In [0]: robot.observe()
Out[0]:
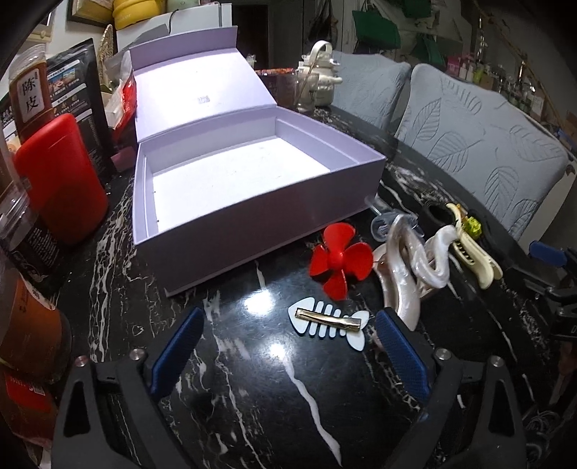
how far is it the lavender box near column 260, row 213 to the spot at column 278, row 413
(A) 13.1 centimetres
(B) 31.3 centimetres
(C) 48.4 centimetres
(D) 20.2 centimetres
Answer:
(A)
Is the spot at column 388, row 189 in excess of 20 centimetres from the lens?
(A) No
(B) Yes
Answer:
(B)
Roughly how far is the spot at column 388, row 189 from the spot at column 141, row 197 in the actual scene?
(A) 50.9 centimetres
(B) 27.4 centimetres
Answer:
(B)
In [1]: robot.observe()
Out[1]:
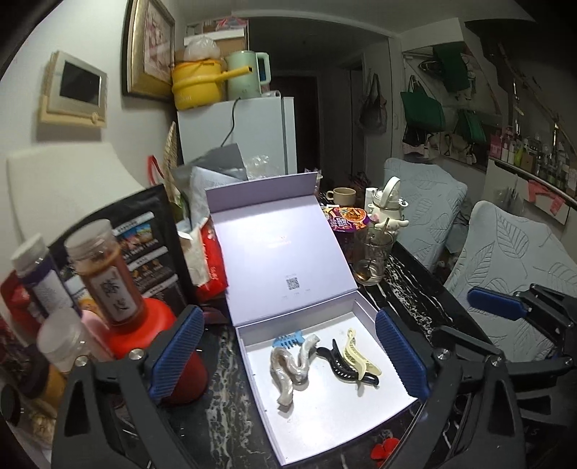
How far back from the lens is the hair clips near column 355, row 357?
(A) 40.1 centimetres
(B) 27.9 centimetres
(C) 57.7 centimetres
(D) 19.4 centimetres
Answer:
(B)
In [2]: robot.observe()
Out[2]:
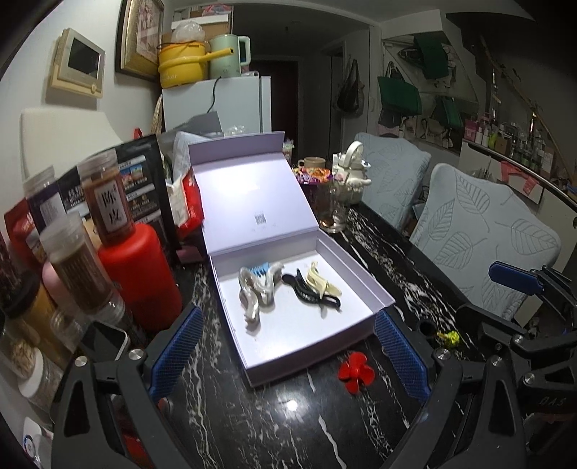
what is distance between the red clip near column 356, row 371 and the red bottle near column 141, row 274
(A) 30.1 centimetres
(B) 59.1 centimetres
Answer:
(A)
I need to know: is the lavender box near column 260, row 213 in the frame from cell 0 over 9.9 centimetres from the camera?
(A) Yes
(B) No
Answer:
(A)
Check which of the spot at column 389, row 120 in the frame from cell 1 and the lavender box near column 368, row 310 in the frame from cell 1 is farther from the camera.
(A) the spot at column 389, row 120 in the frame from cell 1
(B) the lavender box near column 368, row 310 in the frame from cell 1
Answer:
(A)
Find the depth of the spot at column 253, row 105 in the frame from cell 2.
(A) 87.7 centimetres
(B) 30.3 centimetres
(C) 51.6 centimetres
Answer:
(A)
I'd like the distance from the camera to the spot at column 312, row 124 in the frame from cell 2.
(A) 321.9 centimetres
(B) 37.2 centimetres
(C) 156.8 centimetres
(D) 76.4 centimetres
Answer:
(A)
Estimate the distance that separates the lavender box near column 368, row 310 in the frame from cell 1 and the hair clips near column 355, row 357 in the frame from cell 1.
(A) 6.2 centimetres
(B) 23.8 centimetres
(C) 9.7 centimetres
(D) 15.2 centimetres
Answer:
(C)
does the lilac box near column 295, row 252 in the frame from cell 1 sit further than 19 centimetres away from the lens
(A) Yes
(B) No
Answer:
(A)
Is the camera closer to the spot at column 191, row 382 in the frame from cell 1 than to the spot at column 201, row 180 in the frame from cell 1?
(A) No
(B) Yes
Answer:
(B)
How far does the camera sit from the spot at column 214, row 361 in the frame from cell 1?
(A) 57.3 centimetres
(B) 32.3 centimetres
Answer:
(B)
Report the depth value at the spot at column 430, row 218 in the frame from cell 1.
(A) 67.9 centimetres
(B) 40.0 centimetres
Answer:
(A)
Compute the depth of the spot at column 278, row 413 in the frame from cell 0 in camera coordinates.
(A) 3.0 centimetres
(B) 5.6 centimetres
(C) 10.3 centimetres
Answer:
(C)
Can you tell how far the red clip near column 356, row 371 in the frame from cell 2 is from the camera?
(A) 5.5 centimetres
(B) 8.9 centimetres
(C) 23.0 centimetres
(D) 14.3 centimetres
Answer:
(C)
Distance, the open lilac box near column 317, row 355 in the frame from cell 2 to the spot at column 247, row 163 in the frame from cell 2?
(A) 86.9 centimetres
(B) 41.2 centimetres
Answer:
(B)
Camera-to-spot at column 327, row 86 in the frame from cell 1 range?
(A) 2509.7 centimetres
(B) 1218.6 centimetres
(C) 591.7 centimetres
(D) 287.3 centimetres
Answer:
(D)
